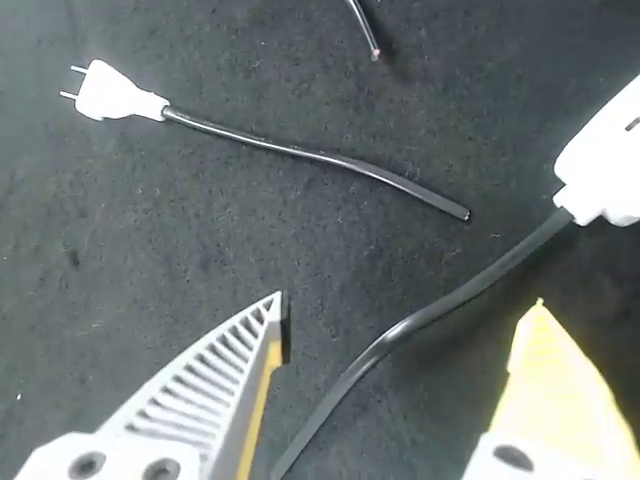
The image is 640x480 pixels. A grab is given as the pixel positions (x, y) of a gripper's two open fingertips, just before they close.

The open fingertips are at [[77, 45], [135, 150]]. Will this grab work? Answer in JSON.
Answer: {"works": false, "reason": "slips"}

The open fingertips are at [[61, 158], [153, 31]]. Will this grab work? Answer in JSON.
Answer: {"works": true}

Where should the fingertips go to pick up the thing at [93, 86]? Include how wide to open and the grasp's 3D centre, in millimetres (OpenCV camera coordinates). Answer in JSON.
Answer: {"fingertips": [[79, 164], [145, 32]], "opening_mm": 65, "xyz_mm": [-86, -60, 201]}

